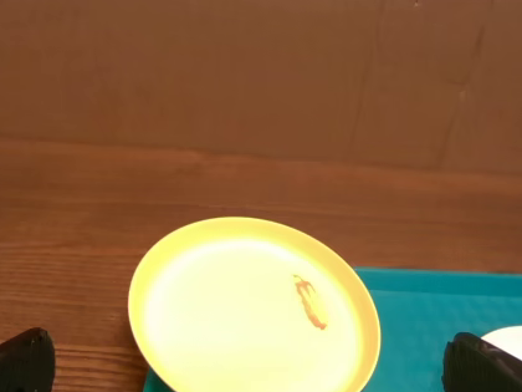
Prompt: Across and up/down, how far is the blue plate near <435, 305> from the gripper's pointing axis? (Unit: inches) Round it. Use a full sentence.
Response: It's 7 inches right and 6 inches down in the gripper's frame.

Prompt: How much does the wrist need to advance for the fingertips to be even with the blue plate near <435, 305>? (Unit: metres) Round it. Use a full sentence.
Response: Along where the gripper points, the separation between its tips and the blue plate near <435, 305> is 0.21 metres.

